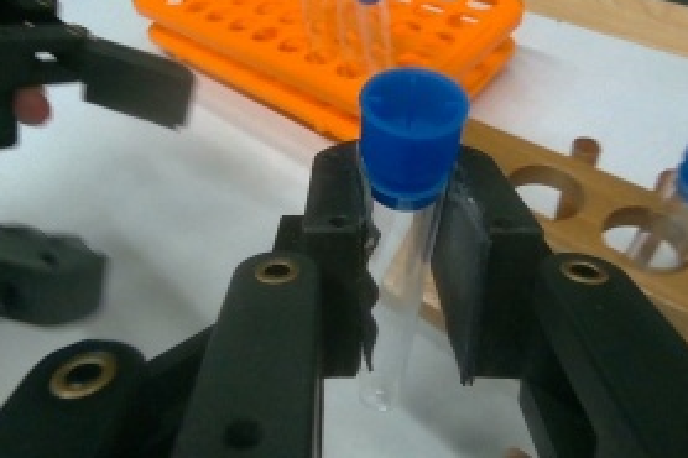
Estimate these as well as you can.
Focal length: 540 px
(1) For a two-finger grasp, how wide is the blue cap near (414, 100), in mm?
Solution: 13
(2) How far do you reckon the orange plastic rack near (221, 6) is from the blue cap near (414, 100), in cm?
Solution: 30.0
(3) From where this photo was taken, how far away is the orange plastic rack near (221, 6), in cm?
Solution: 34.9
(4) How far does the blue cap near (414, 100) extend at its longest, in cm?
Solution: 2.1
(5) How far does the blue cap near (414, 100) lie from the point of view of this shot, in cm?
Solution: 7.8
